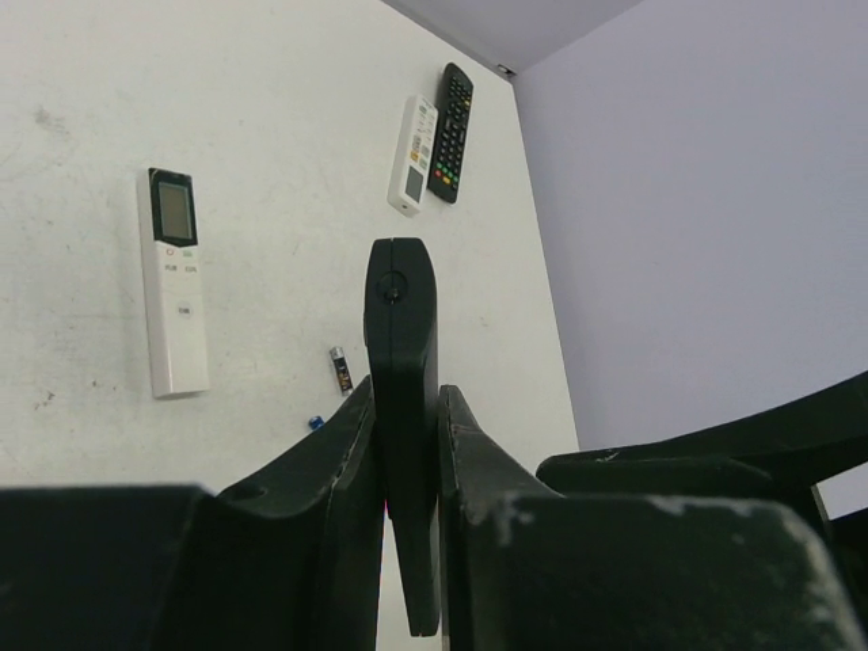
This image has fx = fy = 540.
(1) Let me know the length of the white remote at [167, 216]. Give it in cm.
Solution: 14.9
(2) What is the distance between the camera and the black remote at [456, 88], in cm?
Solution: 65.4
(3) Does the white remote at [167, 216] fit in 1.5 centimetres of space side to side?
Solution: No.
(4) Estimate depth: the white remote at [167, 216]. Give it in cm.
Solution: 35.0
